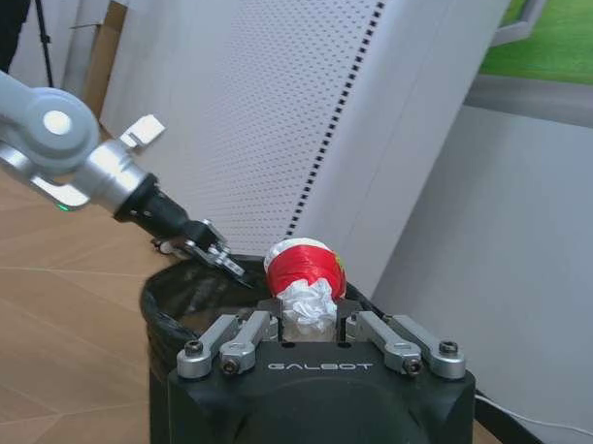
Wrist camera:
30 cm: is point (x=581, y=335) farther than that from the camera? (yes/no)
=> yes
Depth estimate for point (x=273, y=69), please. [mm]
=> 773 mm
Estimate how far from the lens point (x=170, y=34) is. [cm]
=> 147.5 cm
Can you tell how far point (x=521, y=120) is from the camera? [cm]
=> 91.6 cm
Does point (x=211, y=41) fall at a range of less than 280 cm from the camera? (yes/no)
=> yes
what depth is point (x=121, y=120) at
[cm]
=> 185.5 cm
